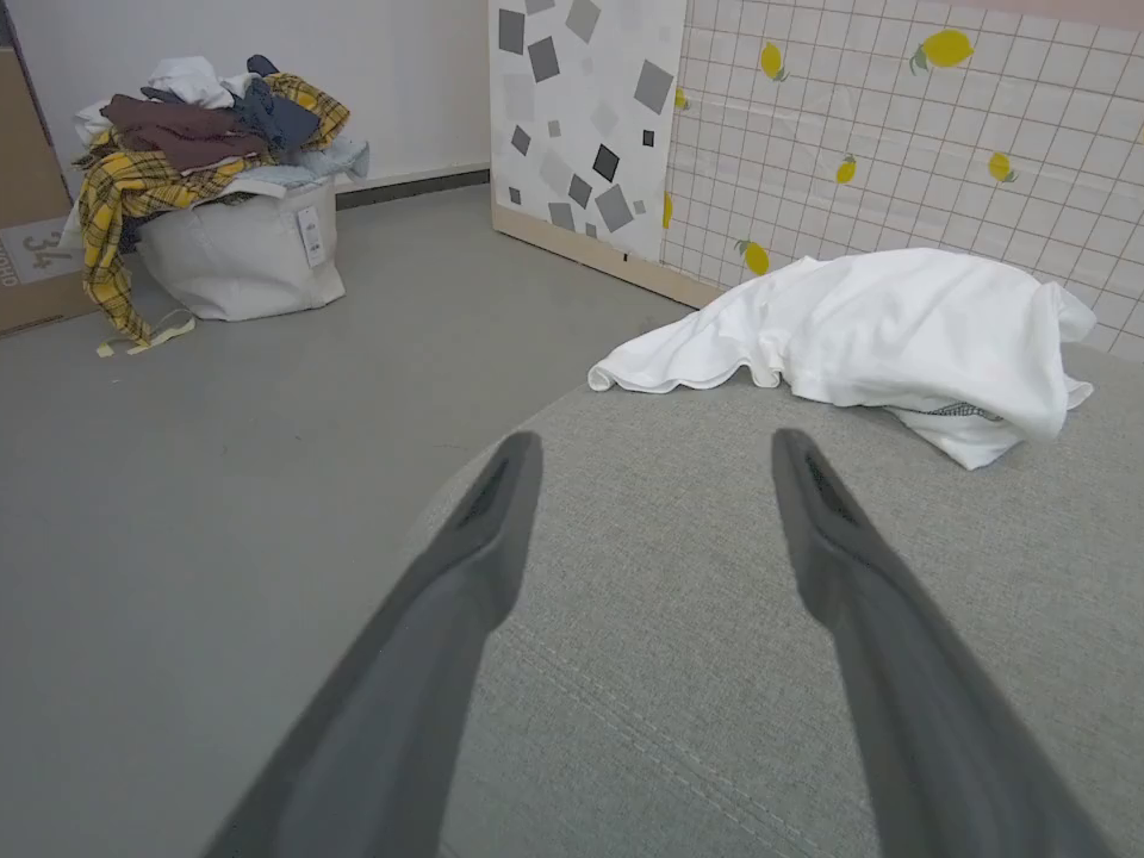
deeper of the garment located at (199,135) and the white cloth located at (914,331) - the garment
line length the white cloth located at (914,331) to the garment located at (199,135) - 1112 mm
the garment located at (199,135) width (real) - 103 mm
